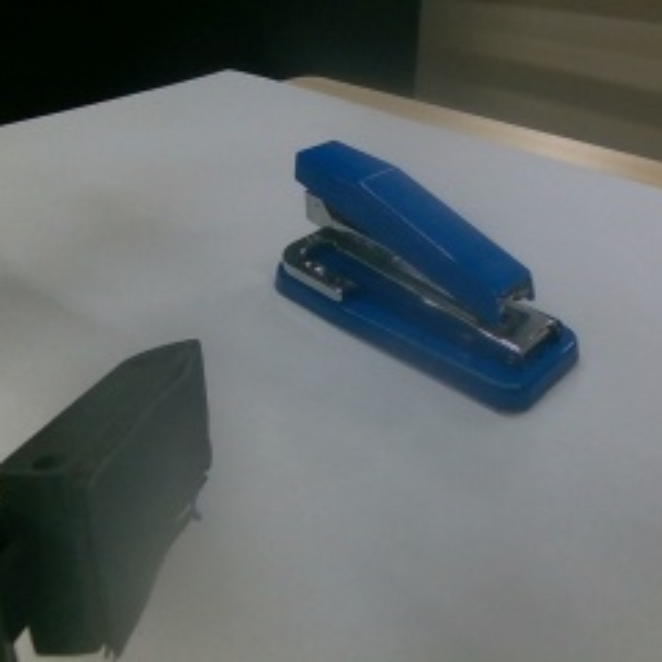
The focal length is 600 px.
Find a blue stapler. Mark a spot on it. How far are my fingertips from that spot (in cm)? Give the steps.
Where the fingertips would meet: at (446, 364), depth: about 11.2 cm
Blue stapler: at (398, 271), depth: about 23.9 cm
Forward = object depth - fingertip depth = 23.9 - 11.2 = 12.7 cm
Right of the fingertips: about -0.9 cm
Down from the fingertips: about -3.0 cm
Distance = sqrt(forward^2 + right^2 + down^2) = sqrt(12.7^2 + (-0.9)^2 + (-3.0)^2) = 13.1 cm
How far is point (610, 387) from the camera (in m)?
0.220
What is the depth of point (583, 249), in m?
0.302
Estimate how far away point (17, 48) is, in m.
0.732
